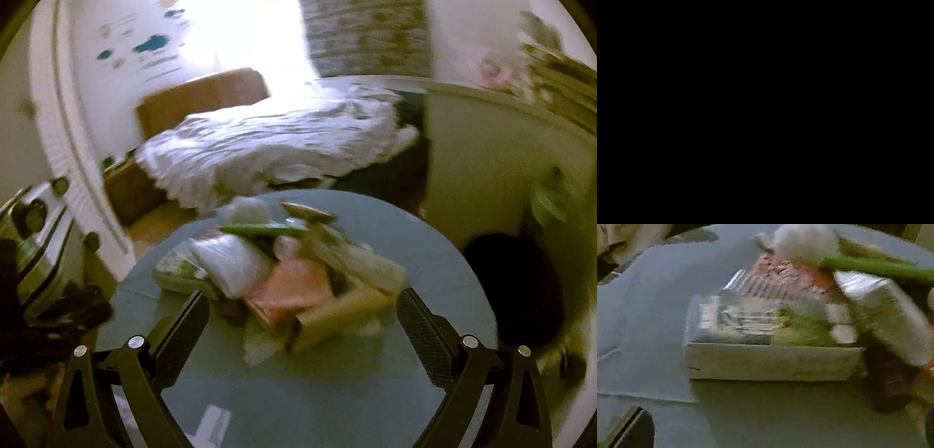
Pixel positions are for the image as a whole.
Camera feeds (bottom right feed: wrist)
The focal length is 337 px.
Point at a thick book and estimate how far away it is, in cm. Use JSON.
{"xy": [771, 338], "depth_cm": 21.4}
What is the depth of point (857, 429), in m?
0.227
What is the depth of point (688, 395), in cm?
21.5
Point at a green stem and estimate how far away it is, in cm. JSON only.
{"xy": [853, 261], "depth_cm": 28.0}
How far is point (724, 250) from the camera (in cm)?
34.8
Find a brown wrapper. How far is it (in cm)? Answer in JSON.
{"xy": [896, 381], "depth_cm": 23.8}
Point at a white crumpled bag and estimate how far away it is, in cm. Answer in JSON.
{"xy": [888, 316], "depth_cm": 21.5}
